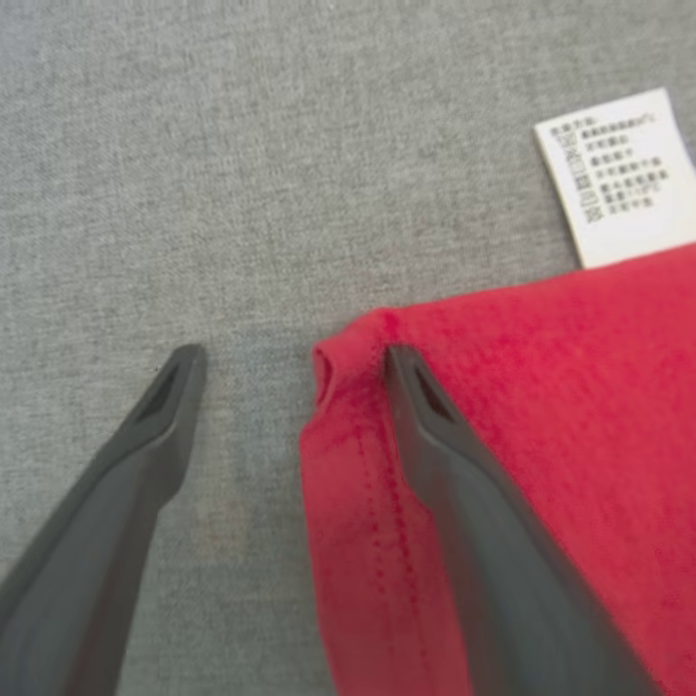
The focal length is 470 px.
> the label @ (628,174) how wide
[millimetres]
About 27 millimetres, judging by the image.
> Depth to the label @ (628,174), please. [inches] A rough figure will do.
Maybe 4 inches.
